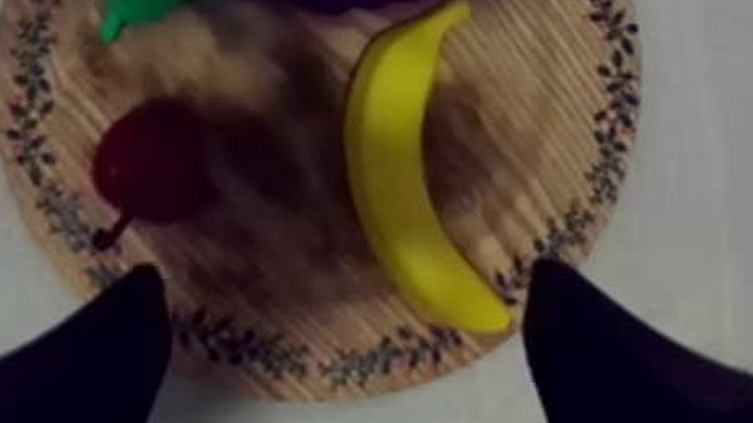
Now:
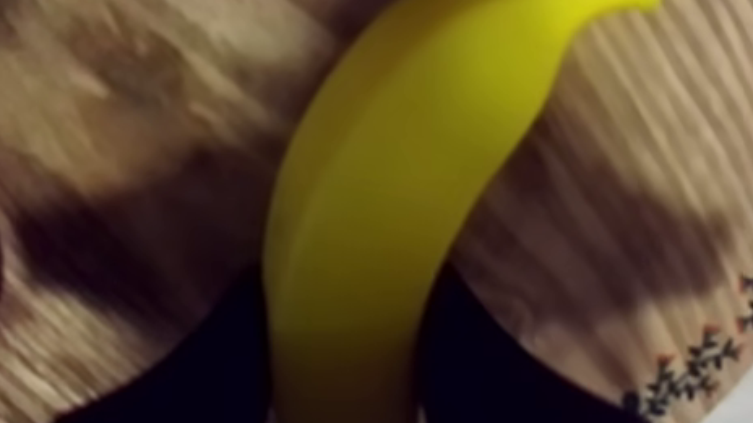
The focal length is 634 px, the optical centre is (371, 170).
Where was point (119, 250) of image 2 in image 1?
[282, 157]
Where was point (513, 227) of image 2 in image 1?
[468, 145]
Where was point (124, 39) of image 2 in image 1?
[300, 54]
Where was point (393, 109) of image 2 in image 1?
[425, 68]
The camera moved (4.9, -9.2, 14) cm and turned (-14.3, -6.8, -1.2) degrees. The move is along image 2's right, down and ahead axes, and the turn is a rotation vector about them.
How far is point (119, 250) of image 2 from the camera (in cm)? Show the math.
Same point in image 1: (282, 157)
Lens distortion: too large to triangulate
Depth by eye: about 12.9 cm
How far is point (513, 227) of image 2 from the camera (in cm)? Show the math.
Same point in image 1: (468, 145)
Lens distortion: small
Corrected for the turn = (468, 145) rotated by (14.3, 6.8, 1.2) degrees = (555, -19)
Disparity in y = -19 - 227 = -246 px
Pixels from centre = -19 - 170 = -189 px
Depth = (focal length * move down - pixels from centre * move ahead) / disparity = (634 * (-9.2) - (-189) * 14) / (-246) = (-5832.8 - (-2646)) / (-246) = -3186.8 / (-246) = 13.0 cm
